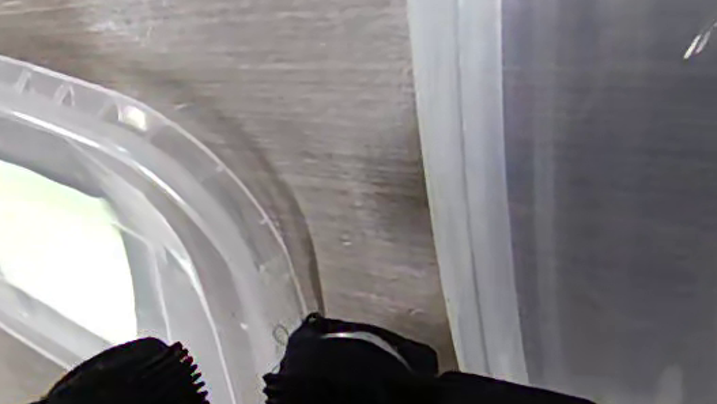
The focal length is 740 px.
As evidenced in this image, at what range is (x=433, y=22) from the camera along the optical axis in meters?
0.102

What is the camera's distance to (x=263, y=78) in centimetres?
12.7

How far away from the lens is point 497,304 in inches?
4.90

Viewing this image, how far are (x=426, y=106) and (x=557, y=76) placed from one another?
0.062ft

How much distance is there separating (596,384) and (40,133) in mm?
129

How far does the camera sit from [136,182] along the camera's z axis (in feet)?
0.526

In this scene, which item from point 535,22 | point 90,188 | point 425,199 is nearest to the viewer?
point 535,22

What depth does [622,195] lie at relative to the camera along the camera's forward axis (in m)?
0.102

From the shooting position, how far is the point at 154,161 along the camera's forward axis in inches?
5.93

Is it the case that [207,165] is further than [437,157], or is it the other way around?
[207,165]

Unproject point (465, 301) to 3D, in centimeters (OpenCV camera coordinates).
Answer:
(1.7, 1.7, 12.7)

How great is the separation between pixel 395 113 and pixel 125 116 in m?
0.064

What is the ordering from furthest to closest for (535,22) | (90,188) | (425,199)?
(90,188) > (425,199) > (535,22)

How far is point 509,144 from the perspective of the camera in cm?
10.7

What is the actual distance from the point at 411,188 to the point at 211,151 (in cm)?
4.4

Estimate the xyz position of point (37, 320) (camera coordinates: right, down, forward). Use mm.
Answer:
(-109, 40, 239)

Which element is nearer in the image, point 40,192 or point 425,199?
point 425,199

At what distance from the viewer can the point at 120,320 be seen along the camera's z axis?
0.188 metres

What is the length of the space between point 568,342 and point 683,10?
5.4cm

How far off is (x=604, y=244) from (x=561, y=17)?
3.2cm

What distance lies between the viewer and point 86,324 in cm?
20.6

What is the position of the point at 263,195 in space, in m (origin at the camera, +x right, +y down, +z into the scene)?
(-0.019, -0.001, 0.144)

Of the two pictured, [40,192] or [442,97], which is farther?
[40,192]
